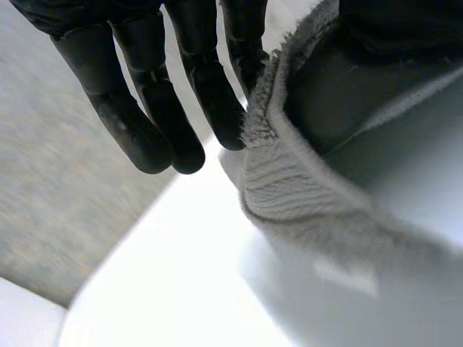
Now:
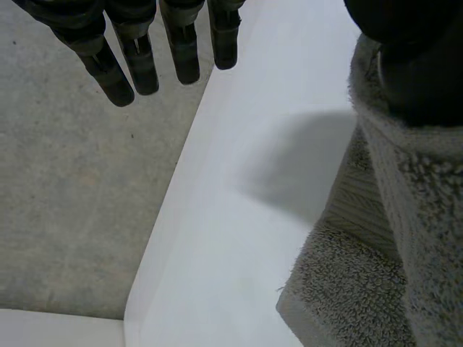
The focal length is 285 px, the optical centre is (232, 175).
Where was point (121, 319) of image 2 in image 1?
[65, 305]
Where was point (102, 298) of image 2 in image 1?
[56, 280]
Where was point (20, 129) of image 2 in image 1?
[48, 110]
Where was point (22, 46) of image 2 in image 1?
hidden
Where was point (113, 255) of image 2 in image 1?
[82, 245]
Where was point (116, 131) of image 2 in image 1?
hidden
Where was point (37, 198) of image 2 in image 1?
[37, 172]
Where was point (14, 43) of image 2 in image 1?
hidden
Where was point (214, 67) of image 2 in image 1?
hidden
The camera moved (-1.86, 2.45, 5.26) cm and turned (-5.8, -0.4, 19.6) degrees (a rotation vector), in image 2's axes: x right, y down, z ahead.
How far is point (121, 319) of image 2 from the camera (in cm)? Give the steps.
Same point in image 1: (65, 305)
Lens distortion: small
With the camera's turn undone = (65, 305) rotated by (5.8, 0.4, -19.6) degrees = (121, 317)
Disparity in y = 317 - 319 = -2 px, too small to triangulate
Depth ≈ 57.6 cm
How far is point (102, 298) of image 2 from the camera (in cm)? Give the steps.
Same point in image 1: (56, 280)
Lens distortion: small
With the camera's turn undone = (56, 280) rotated by (5.8, 0.4, -19.6) degrees = (104, 298)
Disparity in x = 104 - 102 = 2 px, too small to triangulate
Depth ≈ 56.4 cm
